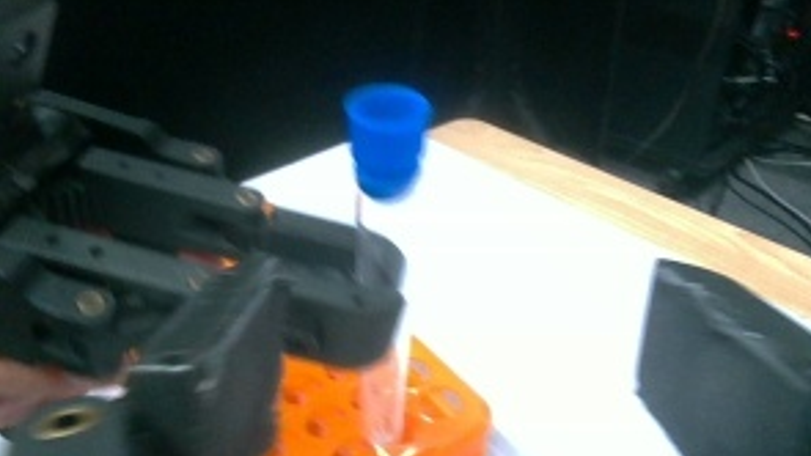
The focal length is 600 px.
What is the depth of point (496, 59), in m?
1.514
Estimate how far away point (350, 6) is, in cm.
128.8
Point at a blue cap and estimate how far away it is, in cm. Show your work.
Location: (386, 108)
Opposite edges: (387, 83), (387, 199)
Apparent size = 199 - 83 = 116 px
True size ≈ 2.3 cm
Depth = focal length * true size / apparent size = 600 * 2.3 / 116 = 11.9 cm
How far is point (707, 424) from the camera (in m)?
0.078
